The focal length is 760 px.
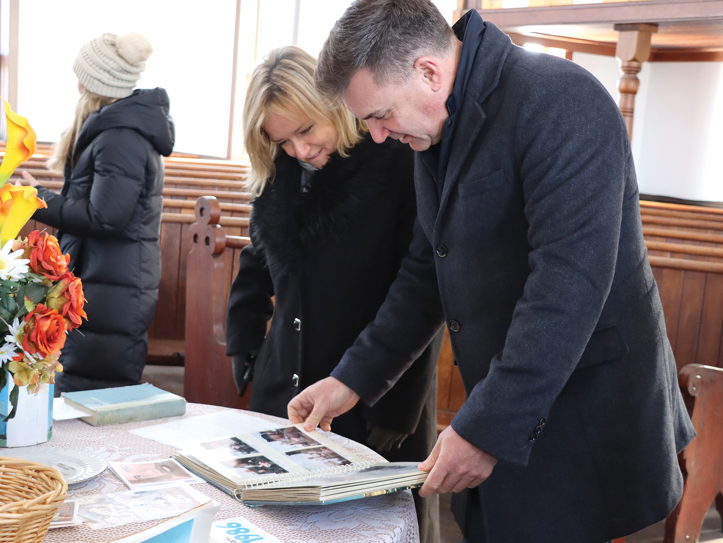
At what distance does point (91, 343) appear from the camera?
2.78m

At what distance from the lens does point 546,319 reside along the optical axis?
3.77ft

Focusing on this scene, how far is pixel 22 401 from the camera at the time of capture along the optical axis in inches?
51.0

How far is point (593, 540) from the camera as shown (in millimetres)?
1322

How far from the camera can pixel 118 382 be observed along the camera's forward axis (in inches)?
112

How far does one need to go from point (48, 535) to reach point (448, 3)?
30.5ft

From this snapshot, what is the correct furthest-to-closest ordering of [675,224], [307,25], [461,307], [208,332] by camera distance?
[307,25] > [675,224] > [208,332] > [461,307]

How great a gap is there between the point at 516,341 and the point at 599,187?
0.86 ft

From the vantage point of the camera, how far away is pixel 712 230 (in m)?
4.56

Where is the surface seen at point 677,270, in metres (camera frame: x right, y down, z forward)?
(1.23, 0.00, 2.98)

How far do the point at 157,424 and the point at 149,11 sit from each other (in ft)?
26.6

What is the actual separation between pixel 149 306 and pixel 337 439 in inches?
64.3

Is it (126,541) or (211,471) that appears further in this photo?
(211,471)

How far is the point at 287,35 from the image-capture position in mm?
9827

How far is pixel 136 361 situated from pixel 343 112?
5.10ft

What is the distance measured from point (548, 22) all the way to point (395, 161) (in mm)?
5693

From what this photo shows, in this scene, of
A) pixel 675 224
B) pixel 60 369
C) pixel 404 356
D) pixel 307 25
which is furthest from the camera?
pixel 307 25

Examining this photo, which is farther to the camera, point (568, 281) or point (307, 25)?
point (307, 25)

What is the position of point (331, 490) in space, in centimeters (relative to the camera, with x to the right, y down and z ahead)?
(-4, 31, 106)

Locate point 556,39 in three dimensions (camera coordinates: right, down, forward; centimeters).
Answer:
(228, -271, 890)

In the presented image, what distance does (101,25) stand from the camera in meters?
8.25

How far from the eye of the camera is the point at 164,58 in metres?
8.94
